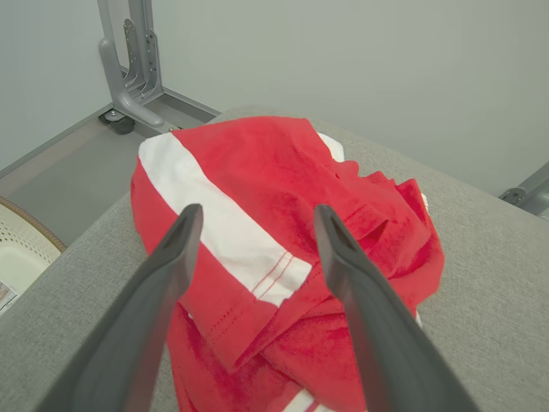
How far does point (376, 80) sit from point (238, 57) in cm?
29.1

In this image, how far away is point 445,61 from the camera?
1.648 feet

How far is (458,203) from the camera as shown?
1.034 ft

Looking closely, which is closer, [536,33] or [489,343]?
[489,343]

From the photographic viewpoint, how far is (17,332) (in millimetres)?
166

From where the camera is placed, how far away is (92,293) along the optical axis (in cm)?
18.7

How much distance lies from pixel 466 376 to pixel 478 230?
14.8 centimetres

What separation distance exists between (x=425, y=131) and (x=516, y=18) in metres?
0.224

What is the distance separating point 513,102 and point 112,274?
661mm

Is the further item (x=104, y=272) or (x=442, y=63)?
(x=442, y=63)

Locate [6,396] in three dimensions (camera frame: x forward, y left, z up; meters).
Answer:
(0.145, 0.158, -0.113)

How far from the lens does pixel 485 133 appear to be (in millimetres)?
562

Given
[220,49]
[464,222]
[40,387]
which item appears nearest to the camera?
[40,387]

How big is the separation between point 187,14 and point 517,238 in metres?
0.668

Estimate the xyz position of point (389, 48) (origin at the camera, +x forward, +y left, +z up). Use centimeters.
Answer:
(51.3, -20.7, 28.5)

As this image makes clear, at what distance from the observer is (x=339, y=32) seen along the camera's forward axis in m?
0.516

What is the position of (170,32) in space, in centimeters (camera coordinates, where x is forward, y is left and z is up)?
(59.9, 23.5, 39.3)

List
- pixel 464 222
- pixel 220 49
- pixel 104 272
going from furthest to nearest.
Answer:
pixel 220 49 → pixel 464 222 → pixel 104 272

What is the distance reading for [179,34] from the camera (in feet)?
1.962

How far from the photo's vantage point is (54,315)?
0.576 ft

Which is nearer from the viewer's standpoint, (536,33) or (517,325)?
(517,325)

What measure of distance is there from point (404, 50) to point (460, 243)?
1.291ft

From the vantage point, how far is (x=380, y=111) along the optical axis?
23.60 inches
